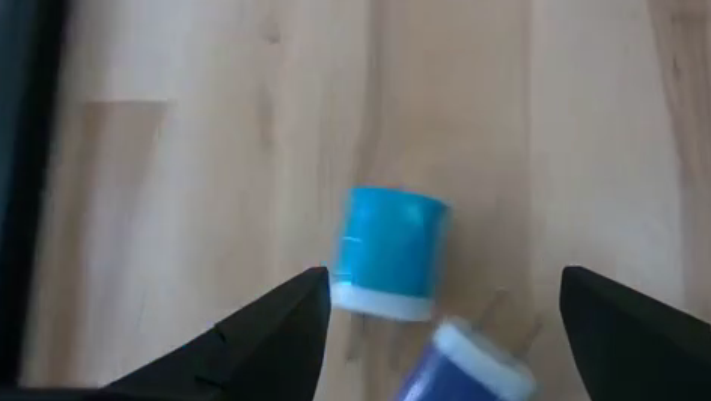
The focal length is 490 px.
Which of the point at (500,237) or the point at (351,48) is the shorter distance from the camera? point at (500,237)
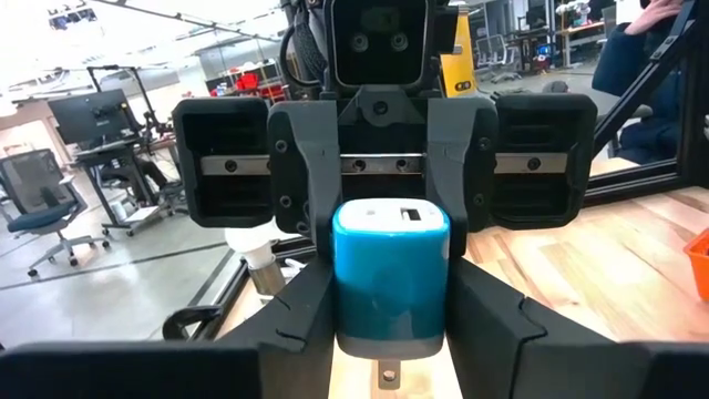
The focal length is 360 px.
Which of the point at (186,55) or the point at (130,146) is the shorter distance from the camera? point at (130,146)
